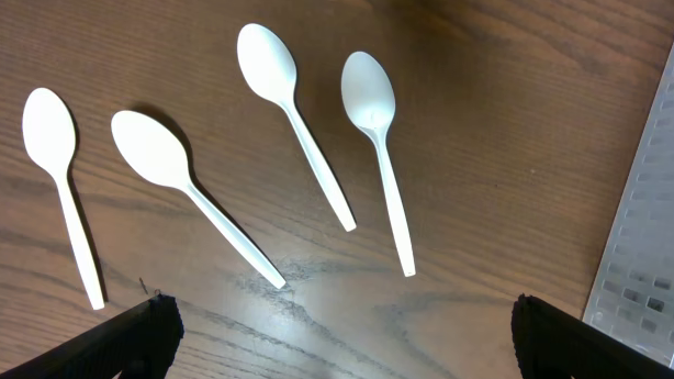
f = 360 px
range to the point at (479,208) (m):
0.26
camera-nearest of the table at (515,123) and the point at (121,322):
point at (121,322)
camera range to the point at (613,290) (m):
0.25
